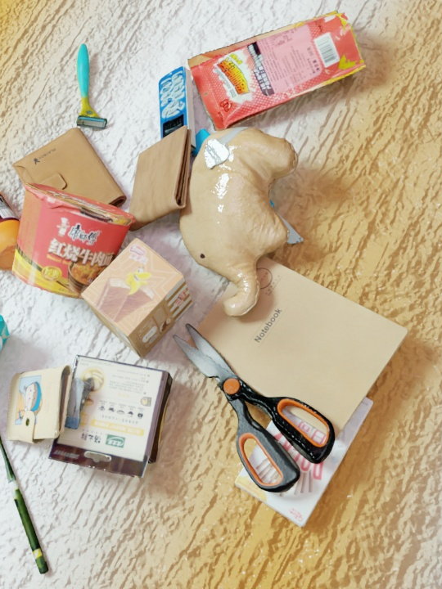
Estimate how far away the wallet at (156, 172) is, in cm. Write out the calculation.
Opposite edges: (186, 126), (131, 229)
True span across the view ≈ 14.6 cm
Apparent span = √((186 - 131)² + (229 - 126)²) = 117 px
Focal length ≈ 750 px
Depth = focal length · true span / apparent span = 750 · 14.6 / 117 = 93.6 cm
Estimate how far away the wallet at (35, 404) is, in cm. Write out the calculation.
Opposite edges: (35, 370), (35, 443)
True span across the view ≈ 8.3 cm
Apparent span = 443 - 370 = 73 px
Depth = focal length · true span / apparent span = 750 · 8.3 / 73 = 85.3 cm
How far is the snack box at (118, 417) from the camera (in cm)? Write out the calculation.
Opposite edges: (122, 362), (101, 470)
True span across the view ≈ 12.6 cm
Apparent span = √((122 - 101)² + (470 - 362)²) = 110 px
Depth = focal length · true span / apparent span = 750 · 12.6 / 110 = 85.9 cm
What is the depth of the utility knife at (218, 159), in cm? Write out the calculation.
Opposite edges: (194, 138), (303, 239)
True span across the view ≈ 18.8 cm
Apparent span = √((303 - 194)² + (239 - 138)²) = 149 px
Depth = focal length · true span / apparent span = 750 · 18.8 / 149 = 94.6 cm
